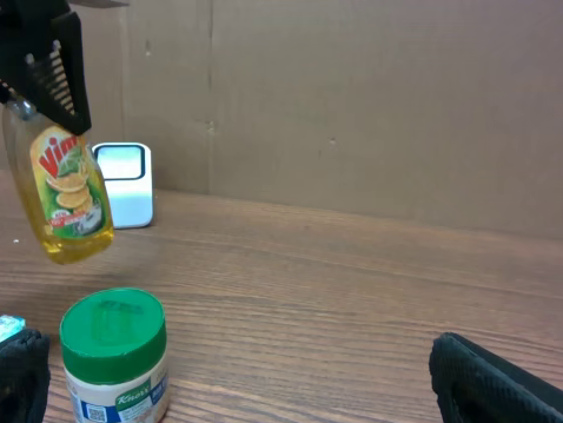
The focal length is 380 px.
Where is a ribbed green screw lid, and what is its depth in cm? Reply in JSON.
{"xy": [114, 322], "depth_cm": 24.7}
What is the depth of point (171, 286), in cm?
42.2
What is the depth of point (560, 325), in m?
0.401
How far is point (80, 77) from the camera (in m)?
0.266
